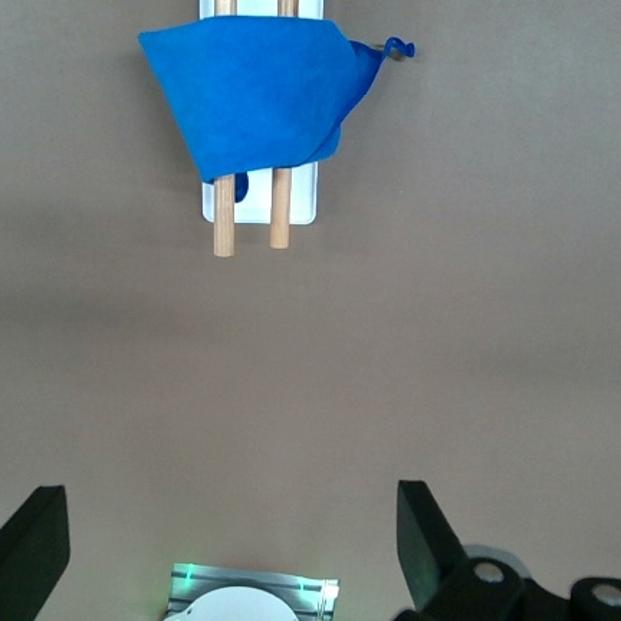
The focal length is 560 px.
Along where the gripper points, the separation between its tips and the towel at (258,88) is 21.7 cm.
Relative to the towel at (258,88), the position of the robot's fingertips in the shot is lower.
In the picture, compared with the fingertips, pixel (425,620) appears lower.
